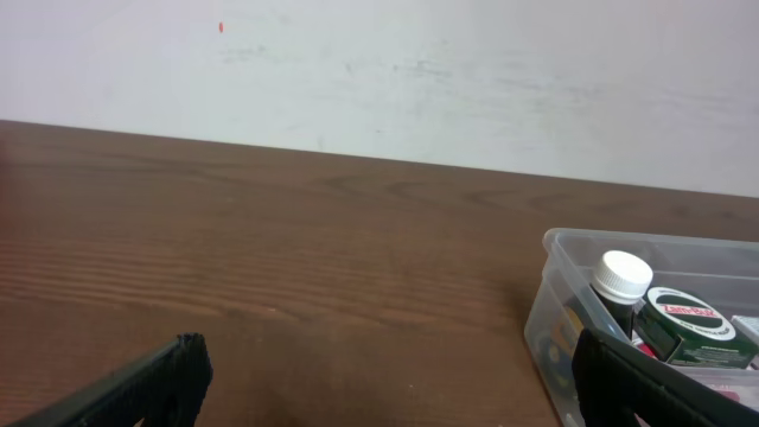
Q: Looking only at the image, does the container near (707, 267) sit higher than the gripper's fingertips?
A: Yes.
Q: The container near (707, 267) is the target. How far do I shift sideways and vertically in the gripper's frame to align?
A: Move 27.3 centimetres right and 10.8 centimetres down.
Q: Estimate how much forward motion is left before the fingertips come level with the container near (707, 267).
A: The container is 19.7 centimetres ahead.
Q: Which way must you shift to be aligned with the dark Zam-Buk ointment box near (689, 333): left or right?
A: Right, as far as I can tell.
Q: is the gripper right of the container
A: No
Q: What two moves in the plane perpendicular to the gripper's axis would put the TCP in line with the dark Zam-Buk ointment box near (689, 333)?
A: It's 20.8 centimetres right and 11.3 centimetres down.
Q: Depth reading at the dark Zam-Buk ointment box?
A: That's 25.7 centimetres.
